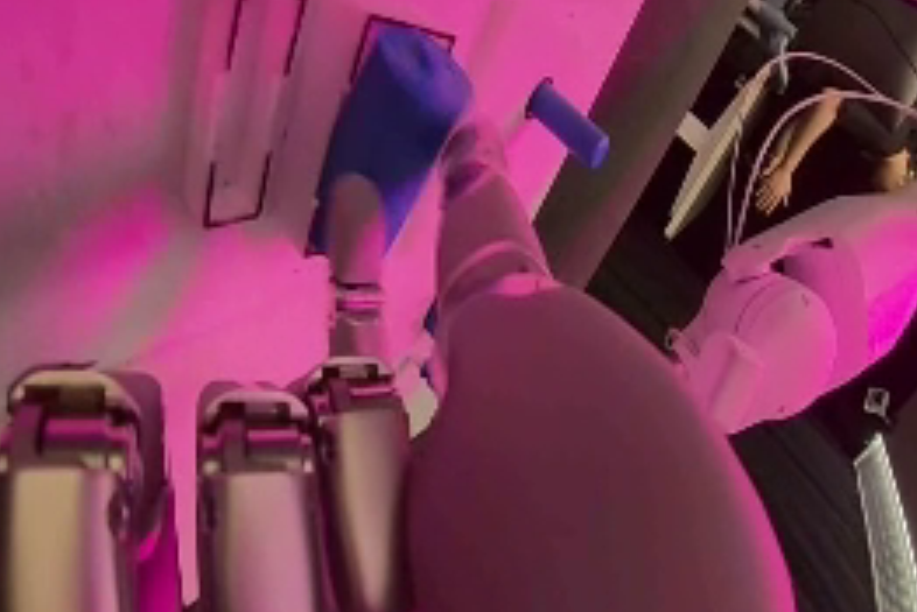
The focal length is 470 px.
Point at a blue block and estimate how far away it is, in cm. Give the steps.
Position in the image: (390, 127)
Edges: (341, 118), (440, 152)
Span in the image = sqrt((440 - 341)**2 + (152 - 118)**2) = 105 px
Actual span ~ 2.9 cm
Distance = focal length * actual span / span in the image = 470 * 2.9 / 105 = 13.0 cm
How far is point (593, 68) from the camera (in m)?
0.269
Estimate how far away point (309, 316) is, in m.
0.211
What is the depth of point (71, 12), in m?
0.073
